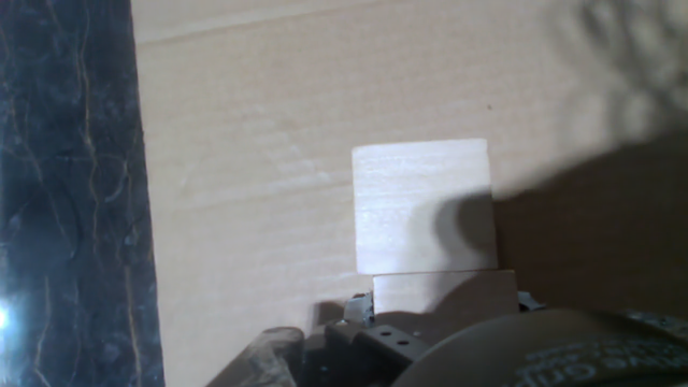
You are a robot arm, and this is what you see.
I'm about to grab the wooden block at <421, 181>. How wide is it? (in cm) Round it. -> Around 5 centimeters
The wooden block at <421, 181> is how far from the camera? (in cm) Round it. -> Around 17 centimeters
